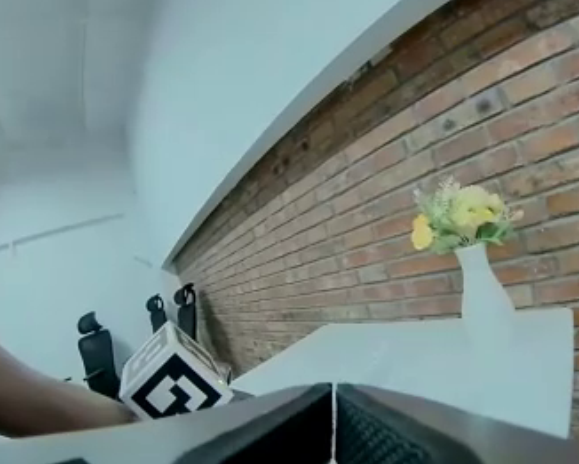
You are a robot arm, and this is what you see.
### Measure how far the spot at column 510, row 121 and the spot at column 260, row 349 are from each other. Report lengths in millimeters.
It's about 1605 millimeters.

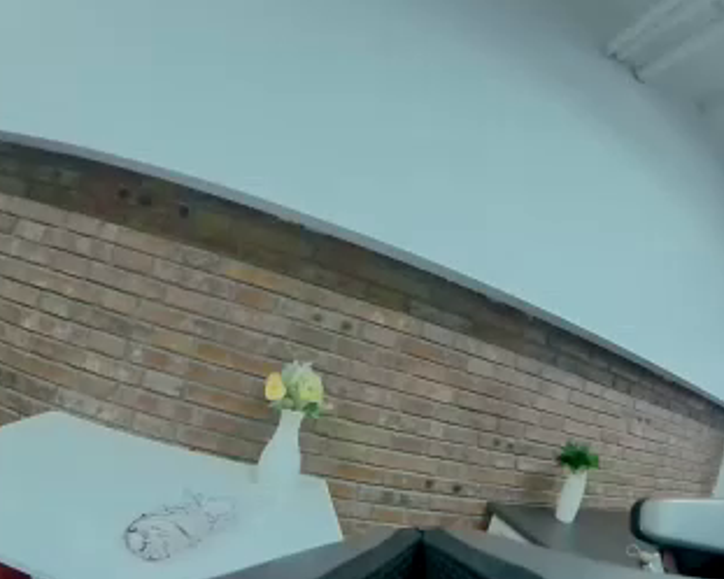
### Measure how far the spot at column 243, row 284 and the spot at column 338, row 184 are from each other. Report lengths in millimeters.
It's about 362 millimeters.

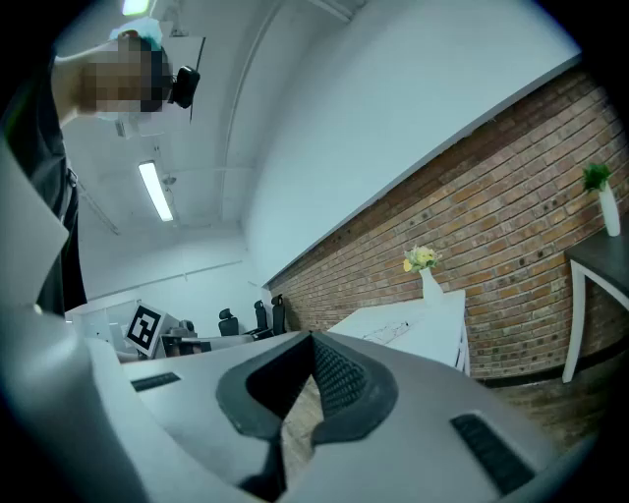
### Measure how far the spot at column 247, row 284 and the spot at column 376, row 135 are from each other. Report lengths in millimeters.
It's about 3050 millimeters.

